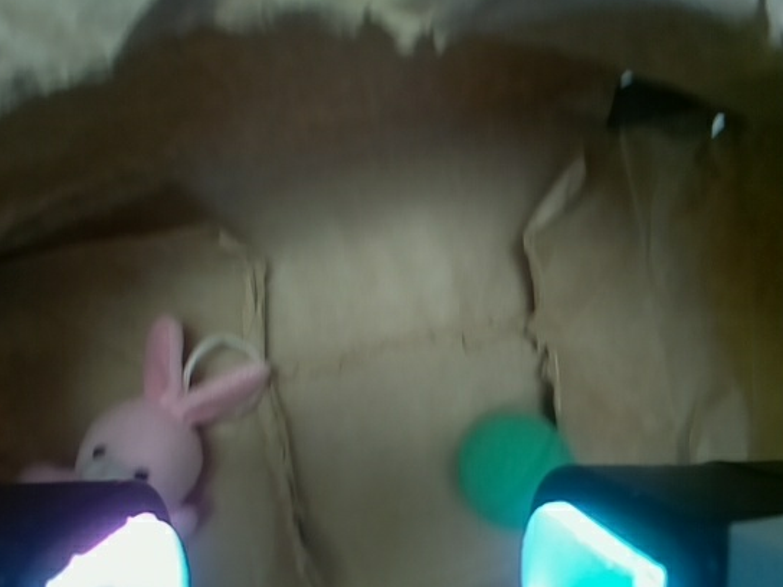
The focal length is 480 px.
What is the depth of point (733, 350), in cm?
16.8
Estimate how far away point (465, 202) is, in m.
0.174
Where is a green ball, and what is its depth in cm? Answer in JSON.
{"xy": [508, 463], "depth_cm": 14.9}
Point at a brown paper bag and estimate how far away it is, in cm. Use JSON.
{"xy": [390, 281], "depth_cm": 17.7}
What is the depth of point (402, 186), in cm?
17.2
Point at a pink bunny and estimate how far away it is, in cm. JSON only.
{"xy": [157, 432], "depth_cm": 14.7}
